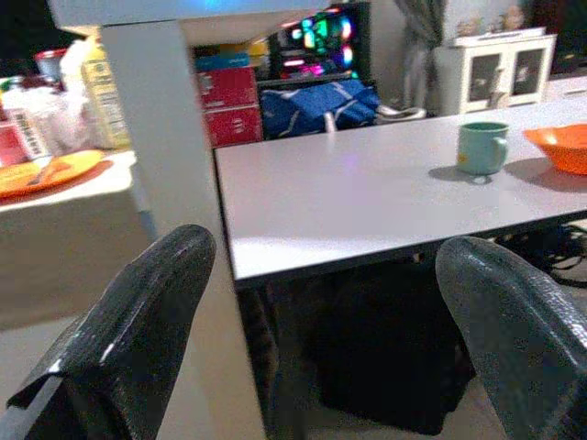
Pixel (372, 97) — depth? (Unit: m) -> 1.208 m
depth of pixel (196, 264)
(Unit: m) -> 0.090 m
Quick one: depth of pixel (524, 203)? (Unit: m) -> 0.544 m
